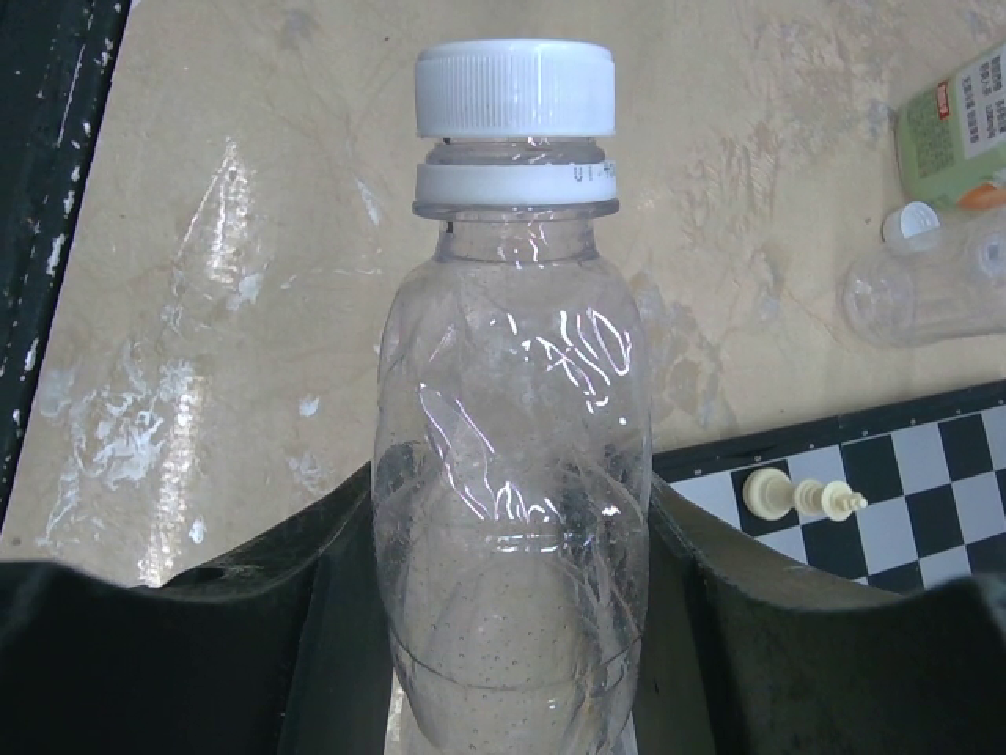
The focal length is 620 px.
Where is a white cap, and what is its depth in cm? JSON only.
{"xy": [488, 87], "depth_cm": 8.0}
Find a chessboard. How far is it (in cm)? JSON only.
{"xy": [928, 456], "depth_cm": 34.8}
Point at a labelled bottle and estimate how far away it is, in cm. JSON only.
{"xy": [511, 447], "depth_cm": 8.7}
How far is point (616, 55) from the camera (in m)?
0.343
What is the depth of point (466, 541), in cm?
8.8
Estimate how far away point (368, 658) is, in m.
0.096
